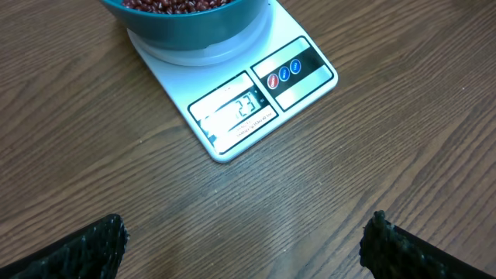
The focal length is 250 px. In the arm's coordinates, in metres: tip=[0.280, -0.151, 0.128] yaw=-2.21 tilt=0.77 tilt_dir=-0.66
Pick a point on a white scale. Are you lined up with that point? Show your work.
White scale: pixel (240, 84)
Where the gripper would land if lowered straight down: (243, 225)
Error right in the image ≈ -0.005 m
Error up in the image ≈ 0.128 m
Image right, in the arm's axes = (cos(yaw), sin(yaw)) = (cos(-2.21), sin(-2.21)) = (-0.597, -0.803)
Image up, in the arm's axes = (-sin(yaw), cos(yaw)) = (0.803, -0.597)
Move = error right × image right + error up × image up = -0.005 × (-0.597, -0.803) + 0.128 × (0.803, -0.597) = (0.106, -0.072) m
New position = tip + move = (0.280, -0.151) + (0.106, -0.072) = (0.386, -0.223) m
Distance to move = √(0.106² + (-0.072)²) = 0.128 m
Lined up (within 0.02 m)? 0.128 ≥ 0.02, so no
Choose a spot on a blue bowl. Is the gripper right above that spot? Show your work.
Blue bowl: pixel (188, 31)
Where the gripper would land if lowered straight down: (243, 225)
Error right in the image ≈ -0.044 m
Error up in the image ≈ 0.134 m
Image right, in the arm's axes = (cos(yaw), sin(yaw)) = (cos(-2.21), sin(-2.21)) = (-0.597, -0.803)
Image up, in the arm's axes = (-sin(yaw), cos(yaw)) = (0.803, -0.597)
Move = error right × image right + error up × image up = -0.044 × (-0.597, -0.803) + 0.134 × (0.803, -0.597) = (0.134, -0.045) m
New position = tip + move = (0.280, -0.151) + (0.134, -0.045) = (0.414, -0.196) m
Distance to move = √(0.134² + (-0.045)²) = 0.141 m
Lined up (within 0.02 m)? 0.141 ≥ 0.02, so no
